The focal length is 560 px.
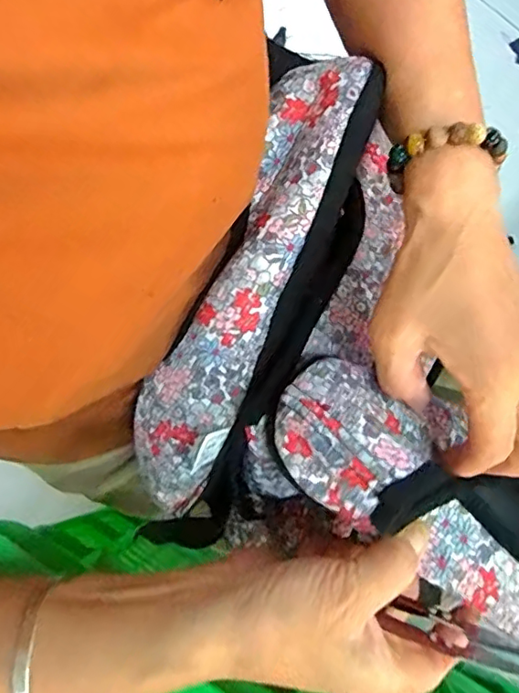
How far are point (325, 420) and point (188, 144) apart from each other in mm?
130

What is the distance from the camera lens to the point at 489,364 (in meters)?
0.231

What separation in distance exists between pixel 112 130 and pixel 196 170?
37 millimetres

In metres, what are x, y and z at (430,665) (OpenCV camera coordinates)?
(0.081, 0.148, 0.280)

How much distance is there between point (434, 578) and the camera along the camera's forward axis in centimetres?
27.6

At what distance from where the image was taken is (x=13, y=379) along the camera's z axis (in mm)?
234

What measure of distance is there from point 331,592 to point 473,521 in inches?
3.39

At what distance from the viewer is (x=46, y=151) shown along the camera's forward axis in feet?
0.583

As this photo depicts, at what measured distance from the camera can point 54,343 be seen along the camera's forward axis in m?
0.228

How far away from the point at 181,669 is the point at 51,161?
0.203 metres

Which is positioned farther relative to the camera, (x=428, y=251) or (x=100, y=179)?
(x=428, y=251)

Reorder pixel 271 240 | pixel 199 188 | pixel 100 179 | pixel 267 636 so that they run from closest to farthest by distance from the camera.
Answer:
pixel 100 179, pixel 199 188, pixel 267 636, pixel 271 240

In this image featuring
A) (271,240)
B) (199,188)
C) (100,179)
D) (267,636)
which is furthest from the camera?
(271,240)

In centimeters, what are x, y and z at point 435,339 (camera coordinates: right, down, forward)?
(7.6, -0.4, 23.7)

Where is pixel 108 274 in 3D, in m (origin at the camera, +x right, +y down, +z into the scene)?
(-0.059, -0.029, 0.220)

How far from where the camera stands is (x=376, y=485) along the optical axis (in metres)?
0.239

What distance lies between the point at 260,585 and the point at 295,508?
0.316 feet

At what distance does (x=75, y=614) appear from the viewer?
263 millimetres

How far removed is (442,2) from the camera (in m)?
0.253

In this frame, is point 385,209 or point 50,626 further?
point 385,209

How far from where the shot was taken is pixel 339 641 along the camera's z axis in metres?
0.245

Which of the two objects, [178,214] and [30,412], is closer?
[178,214]

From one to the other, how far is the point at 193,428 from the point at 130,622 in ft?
0.284
